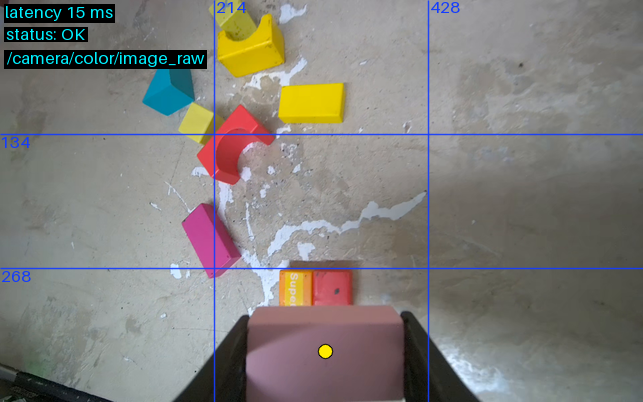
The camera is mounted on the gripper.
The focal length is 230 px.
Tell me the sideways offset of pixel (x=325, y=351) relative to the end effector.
right by 0.2 centimeters
